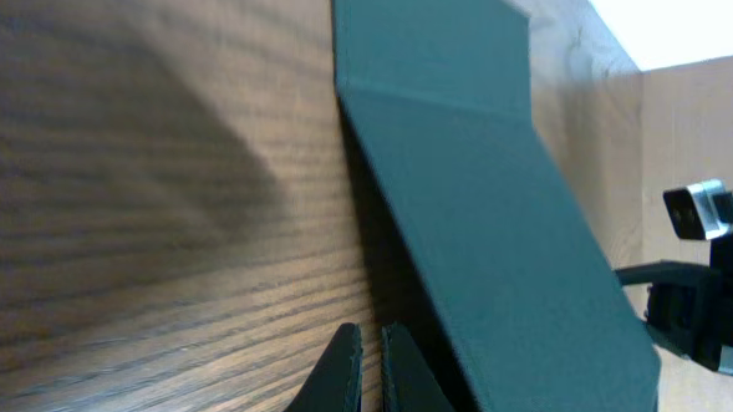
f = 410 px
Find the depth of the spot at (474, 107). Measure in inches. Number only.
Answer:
8.8
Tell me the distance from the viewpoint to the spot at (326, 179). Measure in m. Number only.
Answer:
0.146
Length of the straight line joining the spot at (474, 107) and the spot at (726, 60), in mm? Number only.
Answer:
775
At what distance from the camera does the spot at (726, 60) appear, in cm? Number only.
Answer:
69.6
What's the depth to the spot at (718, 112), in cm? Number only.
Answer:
70.8
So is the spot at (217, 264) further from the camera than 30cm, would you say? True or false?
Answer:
false
